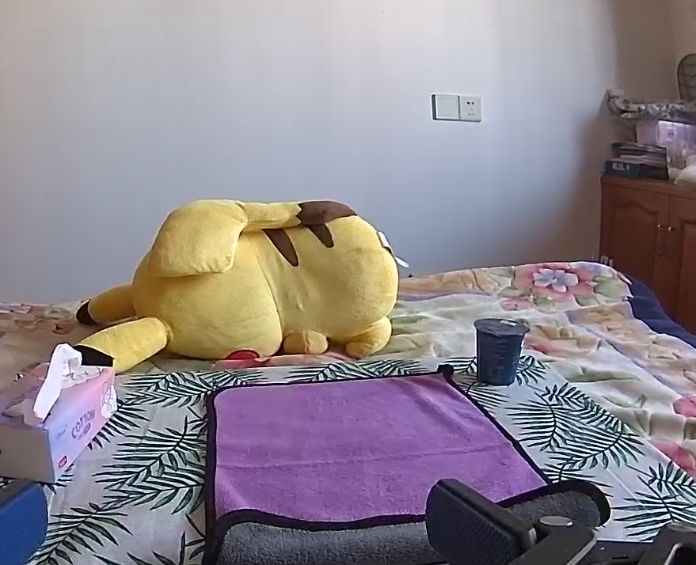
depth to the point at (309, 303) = 83.9 cm
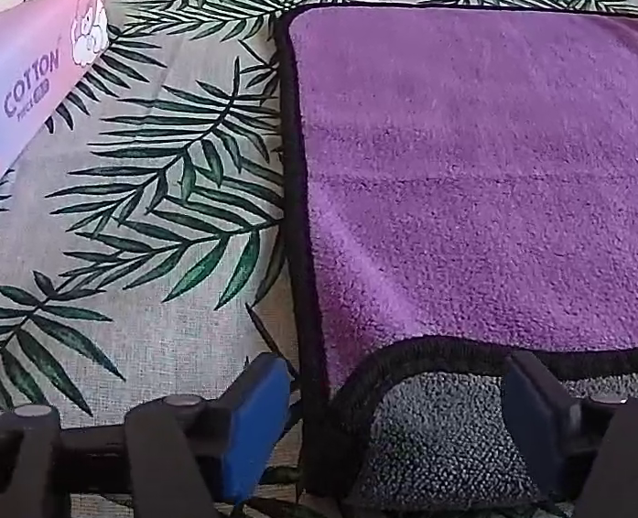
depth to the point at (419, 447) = 16.3 cm
